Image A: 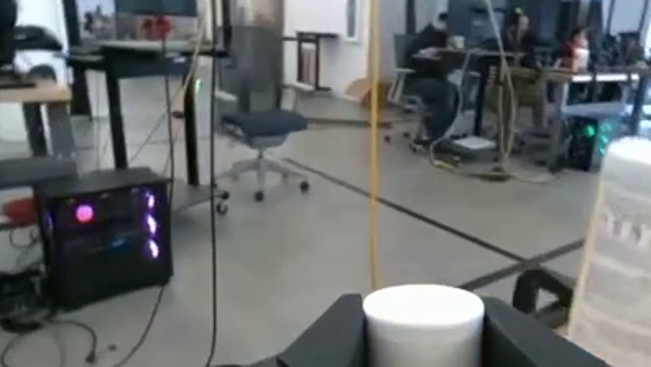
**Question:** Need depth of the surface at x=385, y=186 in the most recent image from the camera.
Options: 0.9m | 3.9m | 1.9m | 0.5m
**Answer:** 3.9m

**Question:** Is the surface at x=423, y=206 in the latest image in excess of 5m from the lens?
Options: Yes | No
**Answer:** No

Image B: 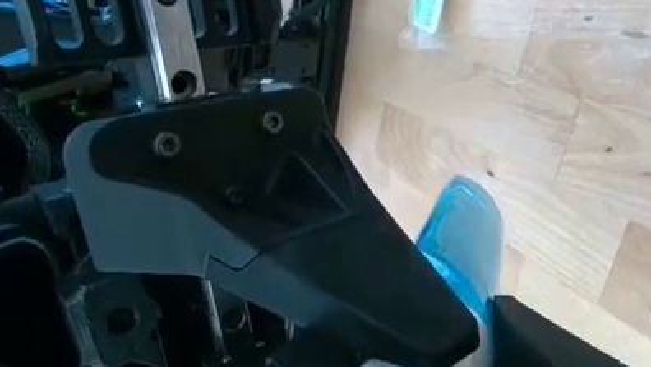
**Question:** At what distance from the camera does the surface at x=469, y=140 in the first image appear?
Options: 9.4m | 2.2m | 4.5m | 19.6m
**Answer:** 4.5m

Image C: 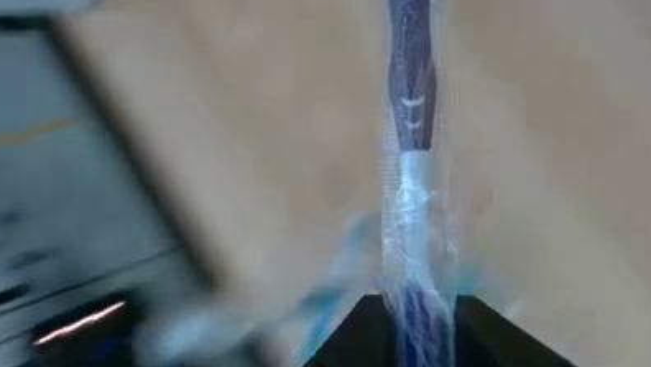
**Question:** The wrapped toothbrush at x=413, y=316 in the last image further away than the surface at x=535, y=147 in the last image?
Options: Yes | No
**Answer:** No

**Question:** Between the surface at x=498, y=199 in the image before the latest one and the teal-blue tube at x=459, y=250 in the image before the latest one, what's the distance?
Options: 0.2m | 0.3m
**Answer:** 0.2m

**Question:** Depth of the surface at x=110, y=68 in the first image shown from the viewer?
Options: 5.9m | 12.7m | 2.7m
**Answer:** 2.7m

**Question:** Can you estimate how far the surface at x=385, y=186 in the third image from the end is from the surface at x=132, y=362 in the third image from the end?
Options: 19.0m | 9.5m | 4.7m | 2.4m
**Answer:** 2.4m

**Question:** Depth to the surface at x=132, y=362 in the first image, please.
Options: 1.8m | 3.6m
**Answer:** 1.8m

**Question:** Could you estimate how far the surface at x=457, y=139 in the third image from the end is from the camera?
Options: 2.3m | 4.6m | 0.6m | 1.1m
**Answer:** 4.6m

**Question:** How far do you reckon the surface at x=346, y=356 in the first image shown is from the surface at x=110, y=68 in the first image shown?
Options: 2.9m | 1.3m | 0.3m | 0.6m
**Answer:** 2.9m

